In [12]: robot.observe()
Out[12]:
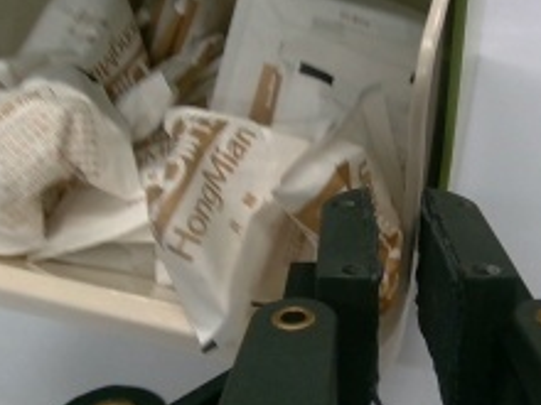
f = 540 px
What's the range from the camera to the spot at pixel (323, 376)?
Around 59 millimetres.
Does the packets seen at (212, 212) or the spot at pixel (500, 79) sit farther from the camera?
The spot at pixel (500, 79).
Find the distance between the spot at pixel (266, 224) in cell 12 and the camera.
Around 107 millimetres.
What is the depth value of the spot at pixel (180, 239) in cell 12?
Around 99 millimetres.
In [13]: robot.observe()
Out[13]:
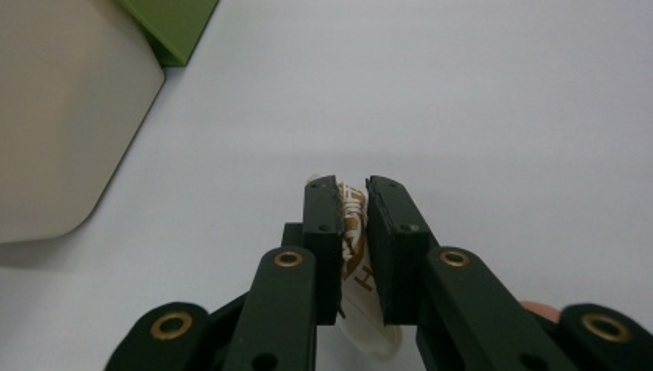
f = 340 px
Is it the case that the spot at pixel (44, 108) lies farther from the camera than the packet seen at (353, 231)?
Yes.
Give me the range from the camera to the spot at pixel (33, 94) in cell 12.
Around 131 millimetres.
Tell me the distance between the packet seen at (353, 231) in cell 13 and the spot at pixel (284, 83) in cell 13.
Around 128 millimetres.
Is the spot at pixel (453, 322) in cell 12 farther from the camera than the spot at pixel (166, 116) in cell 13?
No.
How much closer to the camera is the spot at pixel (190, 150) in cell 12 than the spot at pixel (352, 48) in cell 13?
92 millimetres.
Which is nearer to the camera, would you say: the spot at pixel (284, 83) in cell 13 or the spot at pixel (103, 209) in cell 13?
The spot at pixel (103, 209) in cell 13.
